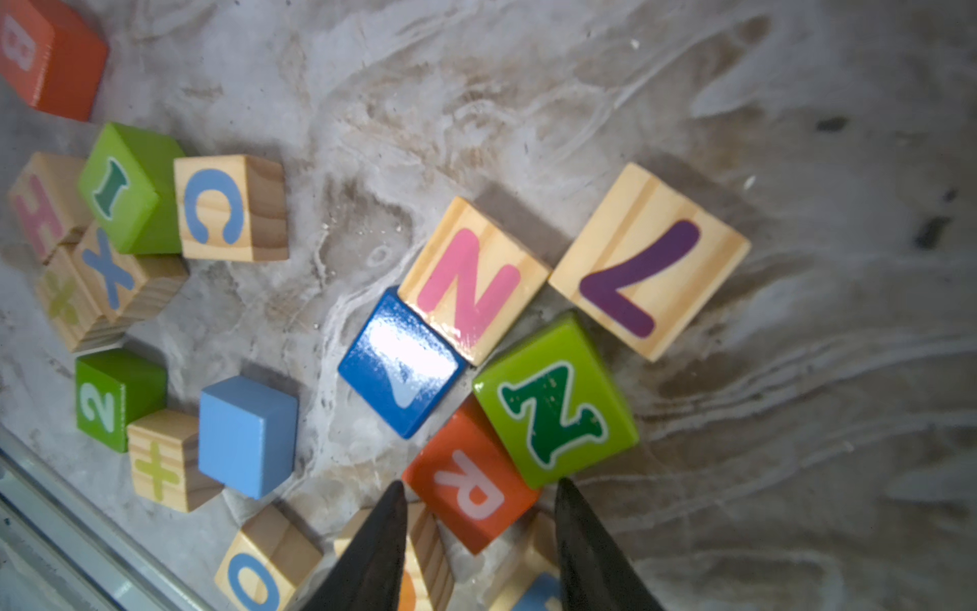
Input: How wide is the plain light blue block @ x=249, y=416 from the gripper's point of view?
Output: 3.2 centimeters
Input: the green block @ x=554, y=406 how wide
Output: 2.9 centimeters
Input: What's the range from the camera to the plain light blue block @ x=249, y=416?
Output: 11.2 centimeters
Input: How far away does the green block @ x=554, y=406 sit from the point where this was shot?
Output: 7.8 centimeters
